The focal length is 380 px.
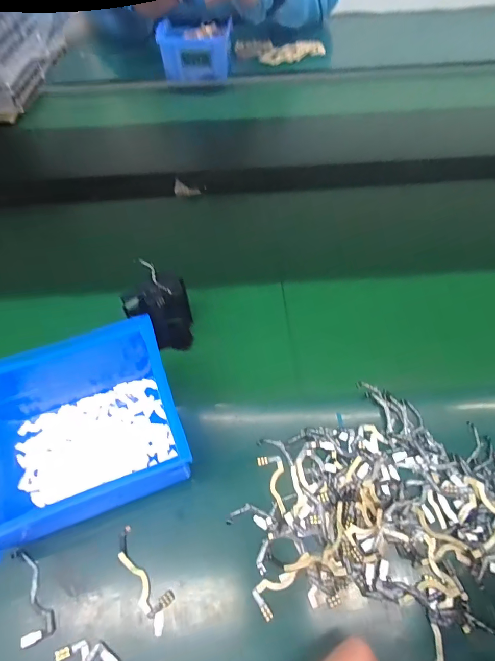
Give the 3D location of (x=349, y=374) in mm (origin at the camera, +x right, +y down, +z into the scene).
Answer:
(110, 47, 407)

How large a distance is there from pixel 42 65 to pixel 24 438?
75.6 centimetres

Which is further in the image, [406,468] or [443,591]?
[406,468]

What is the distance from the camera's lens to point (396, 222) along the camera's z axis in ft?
1.719

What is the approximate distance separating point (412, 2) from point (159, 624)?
2567 mm

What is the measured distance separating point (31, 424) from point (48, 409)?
1.5cm

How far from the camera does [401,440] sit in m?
0.280

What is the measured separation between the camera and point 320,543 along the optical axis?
243 millimetres

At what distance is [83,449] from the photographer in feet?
0.911

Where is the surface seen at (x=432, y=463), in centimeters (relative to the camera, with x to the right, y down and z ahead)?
(13.3, 9.5, 27.0)

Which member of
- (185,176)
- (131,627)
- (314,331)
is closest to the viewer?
(131,627)

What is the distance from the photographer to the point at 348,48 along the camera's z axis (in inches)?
40.32

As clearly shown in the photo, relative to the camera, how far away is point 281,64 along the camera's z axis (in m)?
0.711

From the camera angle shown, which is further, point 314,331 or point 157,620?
point 314,331

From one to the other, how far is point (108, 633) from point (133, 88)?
2.663 feet

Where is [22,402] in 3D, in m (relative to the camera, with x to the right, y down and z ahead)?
(-0.175, 0.056, 0.293)

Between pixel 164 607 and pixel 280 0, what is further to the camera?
pixel 280 0

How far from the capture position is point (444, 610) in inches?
8.99

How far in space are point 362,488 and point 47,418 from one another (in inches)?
9.43

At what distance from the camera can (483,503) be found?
255 millimetres

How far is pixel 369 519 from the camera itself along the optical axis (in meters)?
0.251

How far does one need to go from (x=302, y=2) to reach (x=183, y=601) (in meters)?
0.982

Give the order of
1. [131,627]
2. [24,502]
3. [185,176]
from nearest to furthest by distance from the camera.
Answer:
[131,627] → [24,502] → [185,176]
